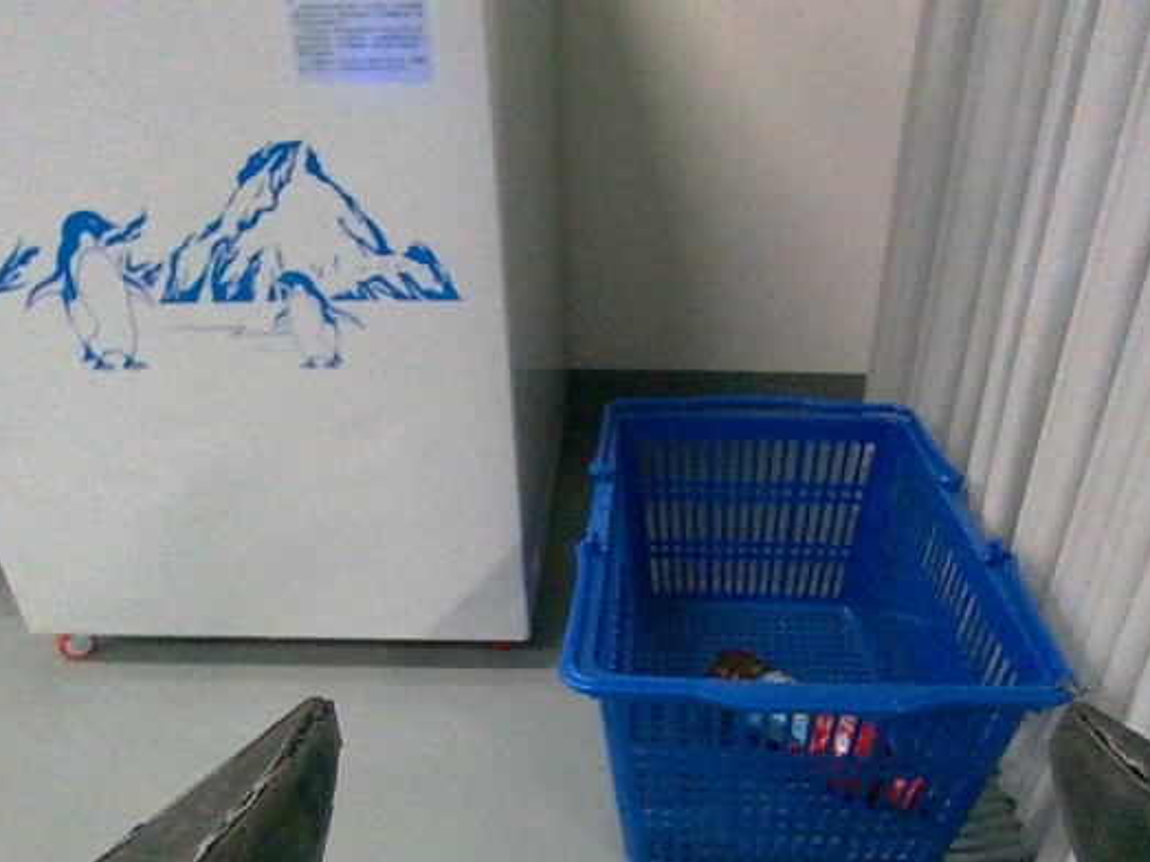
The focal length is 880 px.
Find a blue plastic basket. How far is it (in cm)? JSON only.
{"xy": [781, 779], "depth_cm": 66.6}
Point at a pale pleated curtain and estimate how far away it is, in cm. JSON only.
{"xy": [1144, 330], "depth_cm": 53.2}
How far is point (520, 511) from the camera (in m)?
0.82
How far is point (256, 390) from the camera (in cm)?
73.3
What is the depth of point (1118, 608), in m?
0.57
